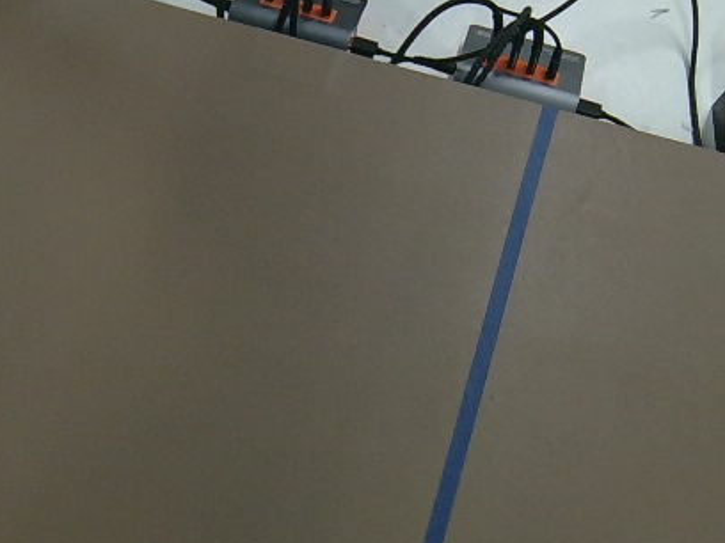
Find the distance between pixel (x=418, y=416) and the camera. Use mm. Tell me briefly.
The depth of pixel (x=418, y=416) is 450 millimetres.
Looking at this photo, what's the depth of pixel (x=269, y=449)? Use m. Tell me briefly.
From the lens, pixel (x=269, y=449) is about 0.440 metres away.
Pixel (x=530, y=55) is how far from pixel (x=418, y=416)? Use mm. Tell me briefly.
A straight line from pixel (x=418, y=416) to pixel (x=530, y=55) would be 309 millimetres long.
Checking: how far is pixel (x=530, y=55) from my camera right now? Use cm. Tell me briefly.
From where the picture was taken, pixel (x=530, y=55) is about 61.9 centimetres away.
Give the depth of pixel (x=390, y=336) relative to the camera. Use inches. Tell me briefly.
From the lens, pixel (x=390, y=336) is about 18.3 inches away.
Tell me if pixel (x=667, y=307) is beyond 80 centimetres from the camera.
nope
